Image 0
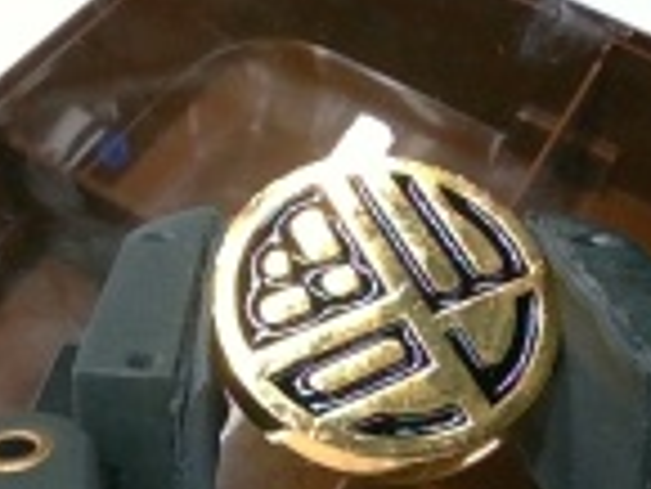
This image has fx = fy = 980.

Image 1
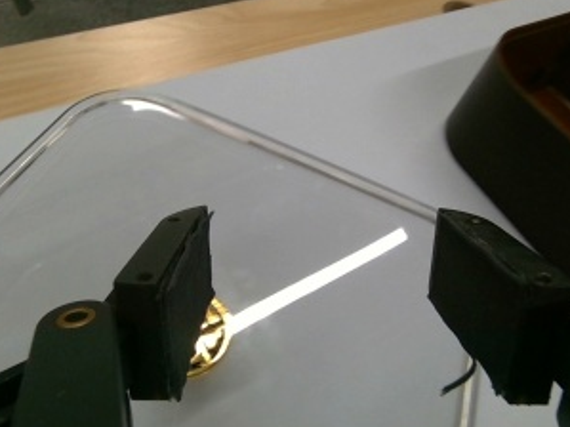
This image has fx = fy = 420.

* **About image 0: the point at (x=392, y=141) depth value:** 0.327m
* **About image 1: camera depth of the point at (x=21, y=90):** 0.278m
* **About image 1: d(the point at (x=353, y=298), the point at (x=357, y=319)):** 0.011m
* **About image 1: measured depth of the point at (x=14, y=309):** 0.180m
